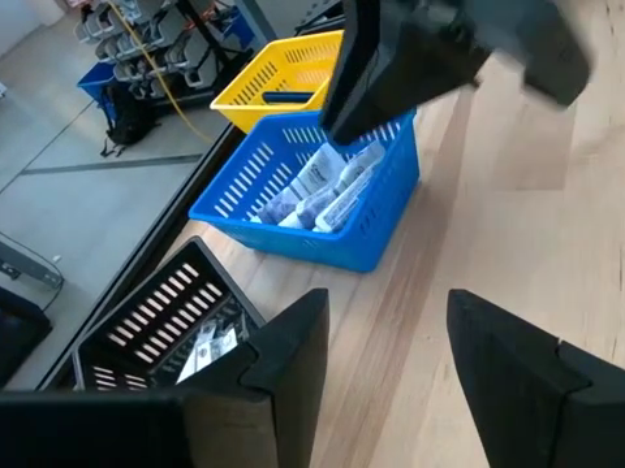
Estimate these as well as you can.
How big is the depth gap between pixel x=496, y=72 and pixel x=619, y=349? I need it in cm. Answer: 16.6 centimeters
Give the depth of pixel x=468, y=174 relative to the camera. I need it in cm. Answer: 28.7 centimeters
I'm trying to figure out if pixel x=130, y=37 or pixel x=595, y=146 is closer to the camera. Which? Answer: pixel x=595, y=146
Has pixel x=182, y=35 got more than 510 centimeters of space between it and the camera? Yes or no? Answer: no
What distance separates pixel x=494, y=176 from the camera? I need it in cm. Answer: 27.6 centimeters
